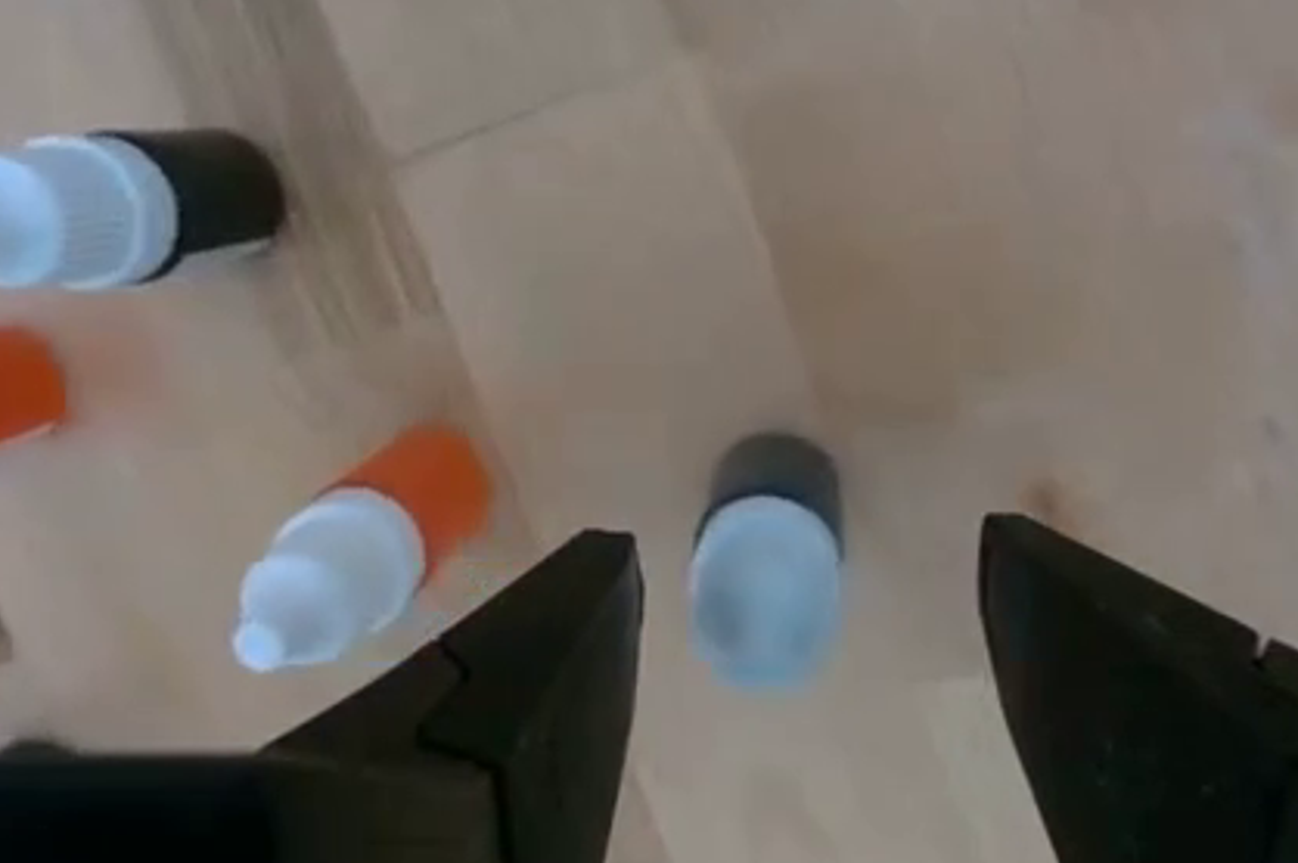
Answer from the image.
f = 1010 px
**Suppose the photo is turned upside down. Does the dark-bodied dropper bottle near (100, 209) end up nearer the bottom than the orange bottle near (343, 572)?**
yes

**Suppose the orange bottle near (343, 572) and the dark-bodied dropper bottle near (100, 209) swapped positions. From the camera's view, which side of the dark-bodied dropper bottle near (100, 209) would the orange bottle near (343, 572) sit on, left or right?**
left

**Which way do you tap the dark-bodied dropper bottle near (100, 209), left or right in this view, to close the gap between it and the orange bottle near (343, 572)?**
right

